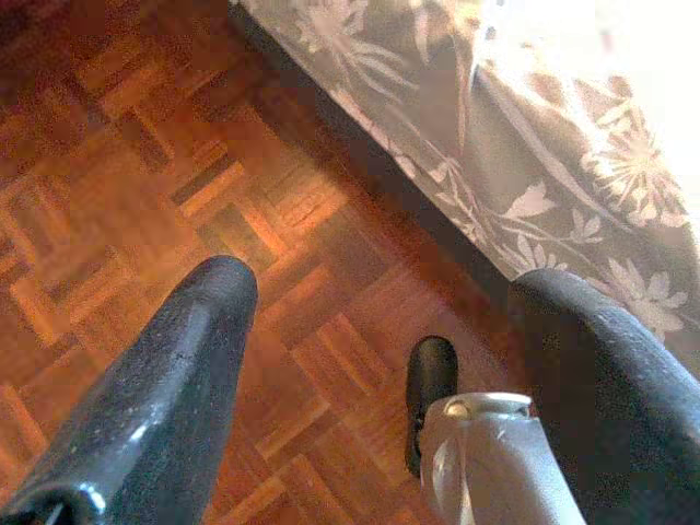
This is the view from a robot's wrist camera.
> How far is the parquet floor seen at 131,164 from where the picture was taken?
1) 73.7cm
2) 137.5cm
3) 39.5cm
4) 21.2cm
1
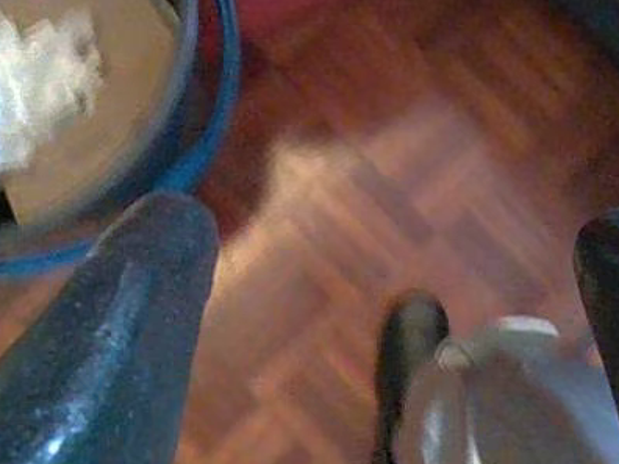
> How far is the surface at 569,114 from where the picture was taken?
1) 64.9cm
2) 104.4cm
1
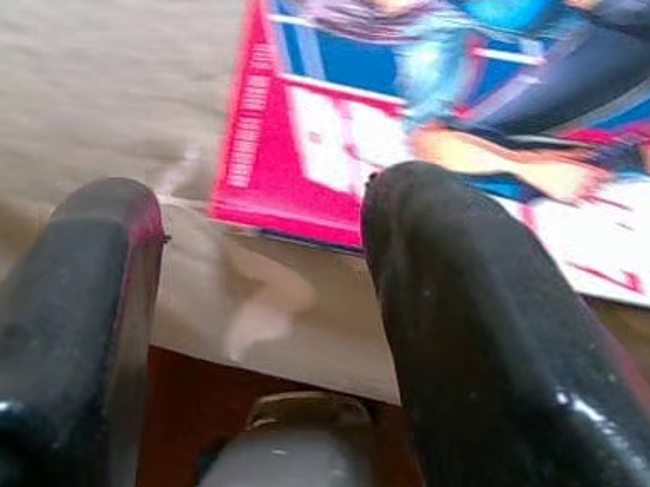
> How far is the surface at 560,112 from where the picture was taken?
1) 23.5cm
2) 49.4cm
1
